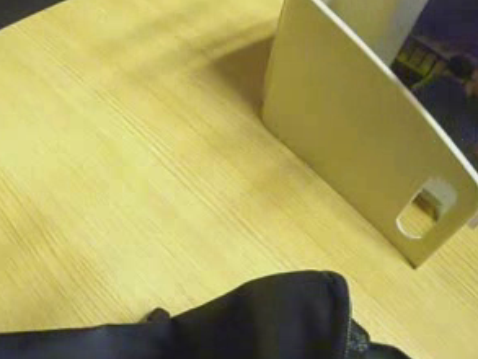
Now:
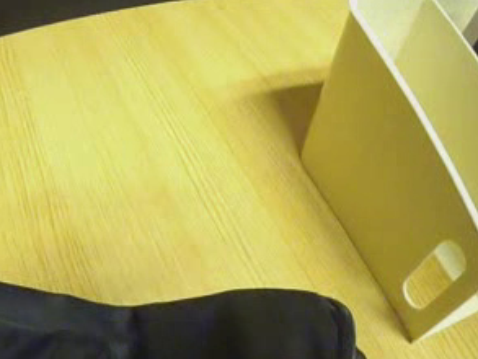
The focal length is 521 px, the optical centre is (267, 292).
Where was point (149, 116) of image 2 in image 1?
[102, 117]
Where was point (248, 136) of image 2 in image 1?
[205, 111]
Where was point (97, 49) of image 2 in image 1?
[20, 61]
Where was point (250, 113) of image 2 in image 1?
[198, 88]
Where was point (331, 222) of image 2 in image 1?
[313, 176]
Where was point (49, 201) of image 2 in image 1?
[41, 229]
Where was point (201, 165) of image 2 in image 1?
[173, 154]
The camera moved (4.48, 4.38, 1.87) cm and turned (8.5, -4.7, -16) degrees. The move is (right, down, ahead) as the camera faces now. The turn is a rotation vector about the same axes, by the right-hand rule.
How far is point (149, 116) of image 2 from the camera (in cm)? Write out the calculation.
In image 1: (102, 117)
Lens distortion: too large to triangulate
Depth by eye ~ 47.5 cm
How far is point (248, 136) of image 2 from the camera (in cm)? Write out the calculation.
In image 1: (205, 111)
Lens distortion: too large to triangulate
Depth by eye ~ 48.4 cm
